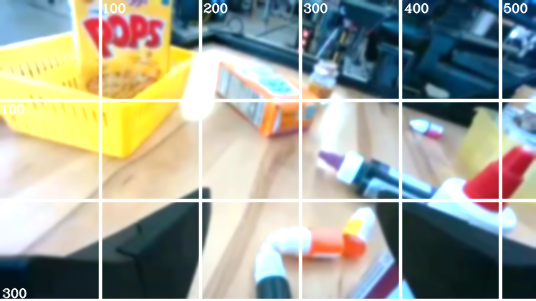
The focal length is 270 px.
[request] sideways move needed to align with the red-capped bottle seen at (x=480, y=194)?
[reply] right 7.1 cm
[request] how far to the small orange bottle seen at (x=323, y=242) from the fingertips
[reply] roughly 8.0 cm
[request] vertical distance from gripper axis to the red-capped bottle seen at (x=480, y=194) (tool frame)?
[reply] up 0.5 cm
